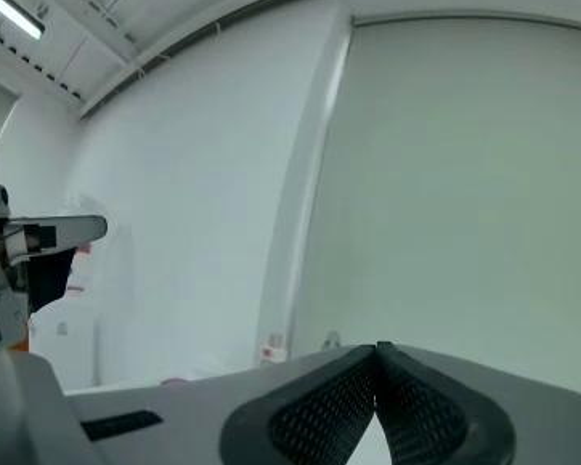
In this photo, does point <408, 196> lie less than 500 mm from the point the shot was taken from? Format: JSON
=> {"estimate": false}
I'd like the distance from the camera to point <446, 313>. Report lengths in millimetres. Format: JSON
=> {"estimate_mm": 522}
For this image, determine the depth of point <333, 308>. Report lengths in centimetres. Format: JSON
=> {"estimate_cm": 69.5}
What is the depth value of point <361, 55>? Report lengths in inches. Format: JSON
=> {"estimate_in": 34.6}
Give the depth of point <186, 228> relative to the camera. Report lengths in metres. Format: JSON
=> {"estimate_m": 0.896}
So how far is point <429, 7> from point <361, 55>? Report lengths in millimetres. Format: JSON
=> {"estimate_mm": 409}
